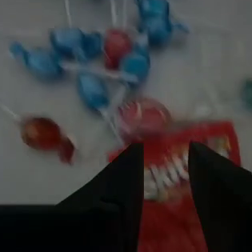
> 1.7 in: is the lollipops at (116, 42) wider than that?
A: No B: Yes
A
